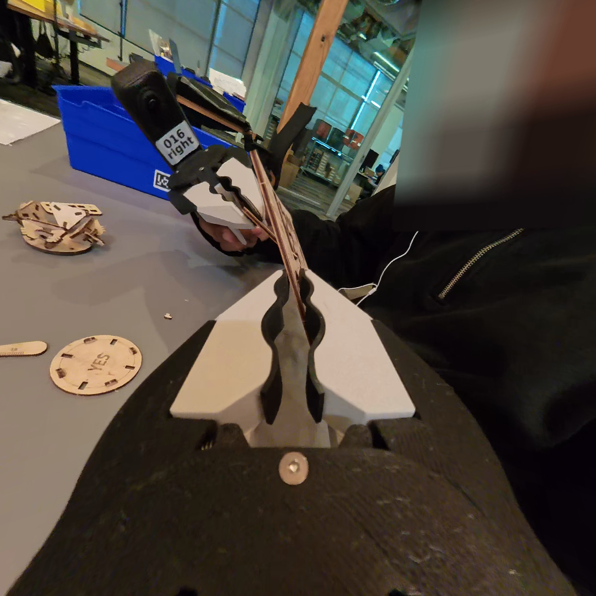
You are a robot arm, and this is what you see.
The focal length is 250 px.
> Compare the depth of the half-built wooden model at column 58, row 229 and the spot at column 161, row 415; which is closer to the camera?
The spot at column 161, row 415
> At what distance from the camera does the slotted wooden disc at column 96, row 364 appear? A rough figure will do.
Roughly 18 cm
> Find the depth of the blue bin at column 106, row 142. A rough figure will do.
Roughly 37 cm
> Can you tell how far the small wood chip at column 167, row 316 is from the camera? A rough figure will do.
Roughly 25 cm
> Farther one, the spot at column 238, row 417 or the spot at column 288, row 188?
The spot at column 288, row 188
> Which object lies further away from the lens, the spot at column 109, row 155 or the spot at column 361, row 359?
The spot at column 109, row 155
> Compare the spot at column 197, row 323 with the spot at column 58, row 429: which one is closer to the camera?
The spot at column 58, row 429
